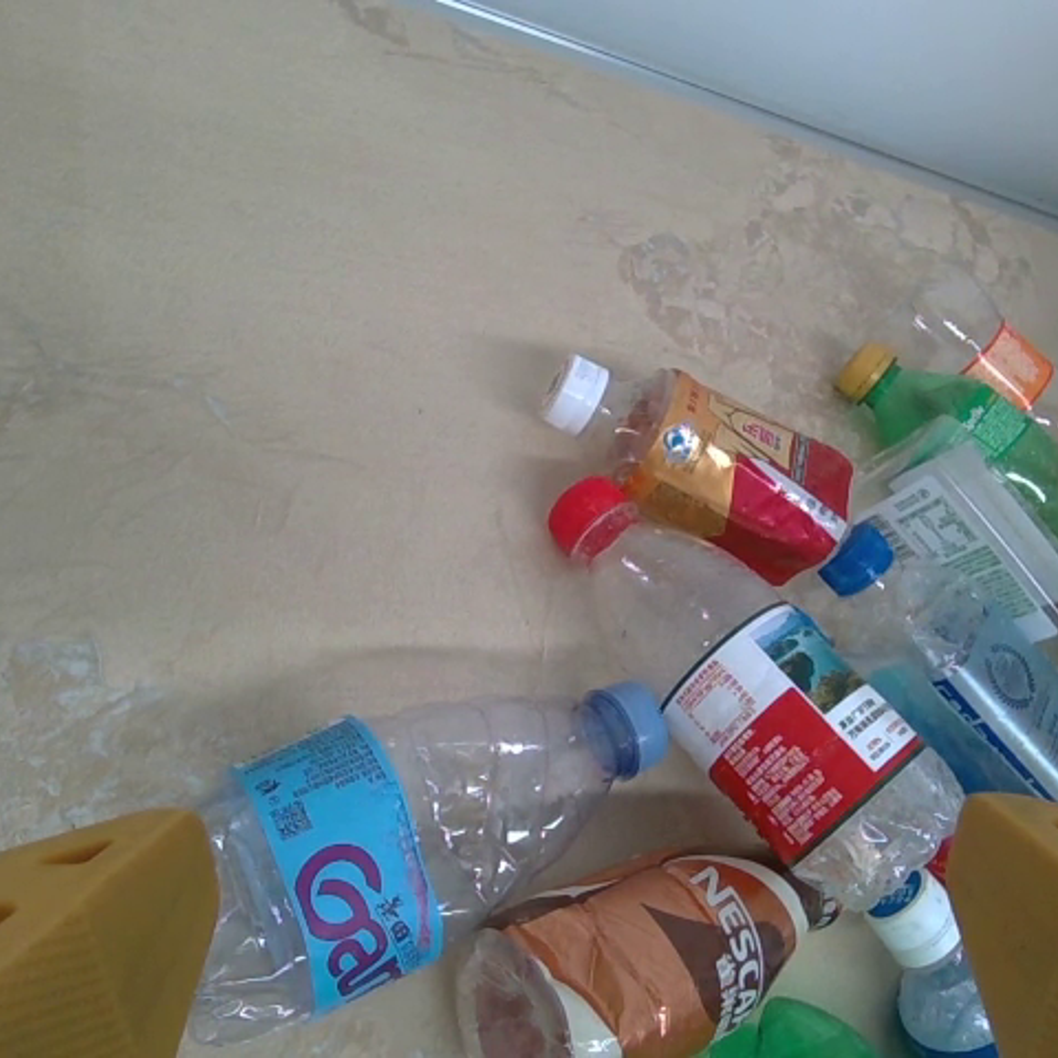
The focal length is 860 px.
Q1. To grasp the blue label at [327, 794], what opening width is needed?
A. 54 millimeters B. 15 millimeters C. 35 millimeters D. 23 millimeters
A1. C

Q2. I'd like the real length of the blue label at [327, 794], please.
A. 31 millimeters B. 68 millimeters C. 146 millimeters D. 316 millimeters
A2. B

